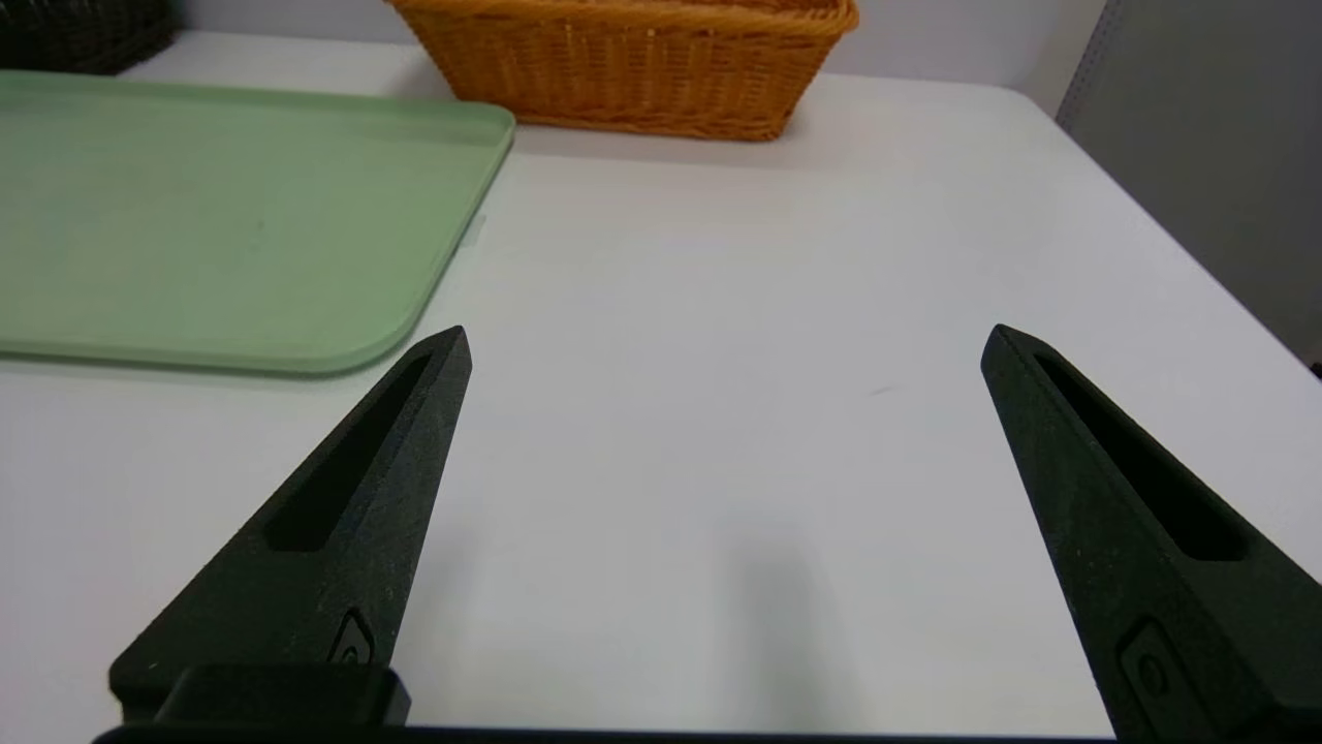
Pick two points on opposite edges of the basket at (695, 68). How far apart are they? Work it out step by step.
True size ≈ 23.7 cm
Edge pixels: (442, 70), (817, 70)
Size in the image = 817 - 442 = 375 px
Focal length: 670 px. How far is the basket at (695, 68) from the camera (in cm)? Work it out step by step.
Distance from the camera = focal length · true size / size in the image = 670 · 23.7 / 375 = 42.3 cm
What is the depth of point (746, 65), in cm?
40.2
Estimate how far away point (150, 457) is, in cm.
23.3
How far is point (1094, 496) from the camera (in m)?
0.085
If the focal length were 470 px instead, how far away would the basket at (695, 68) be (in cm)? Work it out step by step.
Distance from the camera = focal length · true size / size in the image = 470 · 23.7 / 375 = 29.7 cm
